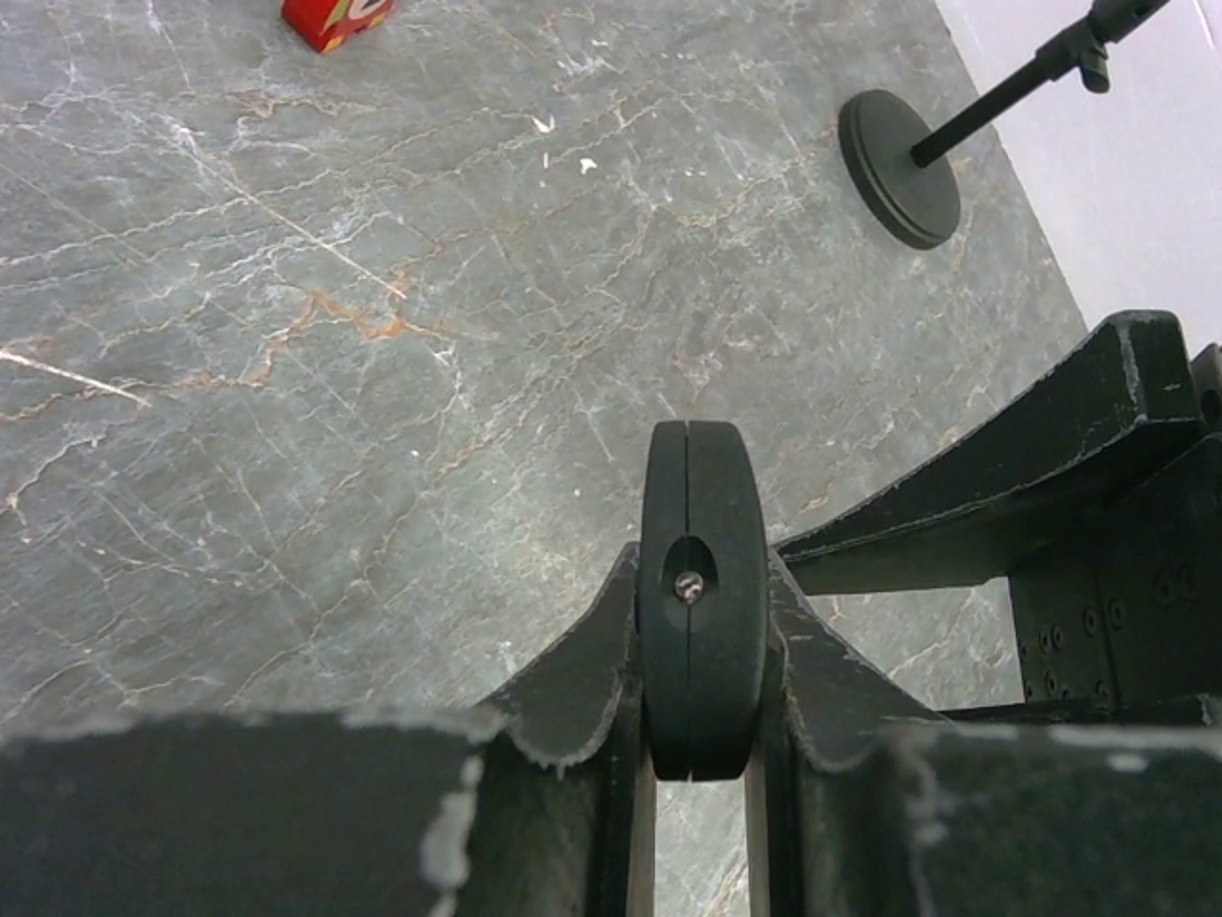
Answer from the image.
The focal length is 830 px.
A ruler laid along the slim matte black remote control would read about 39 millimeters.
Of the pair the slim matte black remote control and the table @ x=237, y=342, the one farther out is the table.
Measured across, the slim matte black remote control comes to 13 millimeters.
